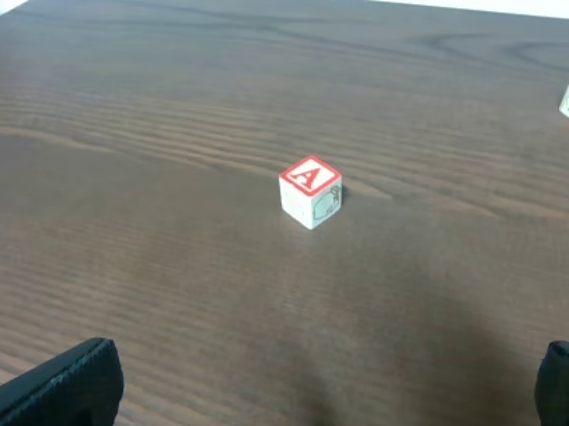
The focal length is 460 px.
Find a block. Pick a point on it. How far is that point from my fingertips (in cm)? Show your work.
Where the fingertips would meet: pixel (321, 364), depth ≈ 9.5 cm
Block: pixel (311, 178), depth ≈ 28.9 cm
Ahead = object depth - fingertip depth = 28.9 - 9.5 = 19.4 cm
Right of the fingertips ≈ -0.8 cm
Down from the fingertips ≈ -4.9 cm
Distance = √(ahead² + right² + down²) = √(19.4² + (-0.8)² + (-4.9)²) = 20.0 cm
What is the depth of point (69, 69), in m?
0.453
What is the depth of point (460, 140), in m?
0.365
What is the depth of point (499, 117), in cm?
38.8
